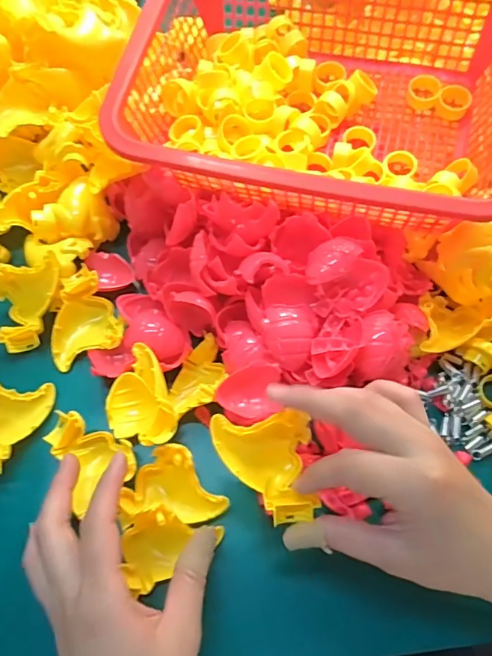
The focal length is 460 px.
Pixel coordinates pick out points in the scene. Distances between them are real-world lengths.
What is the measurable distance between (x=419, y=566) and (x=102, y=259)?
1.079 ft

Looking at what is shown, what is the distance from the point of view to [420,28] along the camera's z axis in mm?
389

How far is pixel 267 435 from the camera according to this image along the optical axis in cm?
27.1

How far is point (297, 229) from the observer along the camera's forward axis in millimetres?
343

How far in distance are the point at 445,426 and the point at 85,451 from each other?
0.27m

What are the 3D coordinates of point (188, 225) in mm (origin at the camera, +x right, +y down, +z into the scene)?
(-43, -75, 351)

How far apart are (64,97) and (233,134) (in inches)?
6.80

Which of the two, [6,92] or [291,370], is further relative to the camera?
[6,92]

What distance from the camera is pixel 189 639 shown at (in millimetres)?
234

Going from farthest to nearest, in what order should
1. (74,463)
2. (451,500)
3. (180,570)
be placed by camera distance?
1. (74,463)
2. (180,570)
3. (451,500)

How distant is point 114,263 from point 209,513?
22.5cm

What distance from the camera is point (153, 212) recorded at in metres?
0.39

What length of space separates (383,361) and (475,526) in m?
0.12

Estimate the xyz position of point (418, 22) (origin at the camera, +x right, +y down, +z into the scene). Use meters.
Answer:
(0.138, -0.241, 0.386)

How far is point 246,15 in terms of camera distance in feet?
1.37

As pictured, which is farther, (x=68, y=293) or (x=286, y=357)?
(x=68, y=293)

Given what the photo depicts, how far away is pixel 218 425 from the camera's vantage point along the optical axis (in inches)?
10.24

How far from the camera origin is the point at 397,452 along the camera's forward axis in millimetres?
229

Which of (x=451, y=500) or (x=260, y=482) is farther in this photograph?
(x=260, y=482)

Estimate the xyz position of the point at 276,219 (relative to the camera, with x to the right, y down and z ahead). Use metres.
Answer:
(0.023, -0.079, 0.346)

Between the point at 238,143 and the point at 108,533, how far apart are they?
279 mm

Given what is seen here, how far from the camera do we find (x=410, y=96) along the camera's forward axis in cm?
39.6

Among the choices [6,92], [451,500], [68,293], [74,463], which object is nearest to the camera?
[451,500]
